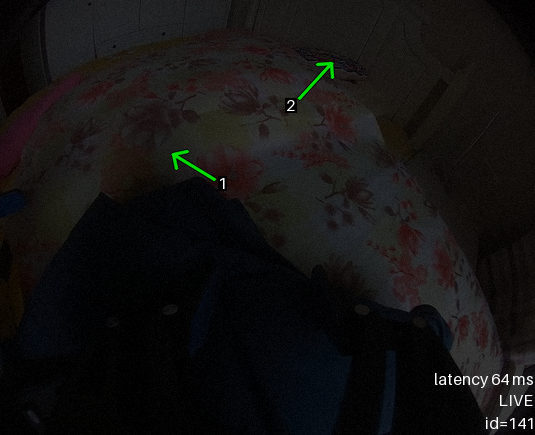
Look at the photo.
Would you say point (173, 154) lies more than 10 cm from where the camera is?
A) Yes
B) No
A) Yes
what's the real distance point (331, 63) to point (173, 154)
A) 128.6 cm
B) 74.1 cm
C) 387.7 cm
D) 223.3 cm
B) 74.1 cm
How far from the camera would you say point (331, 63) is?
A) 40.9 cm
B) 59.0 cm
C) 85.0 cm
B) 59.0 cm
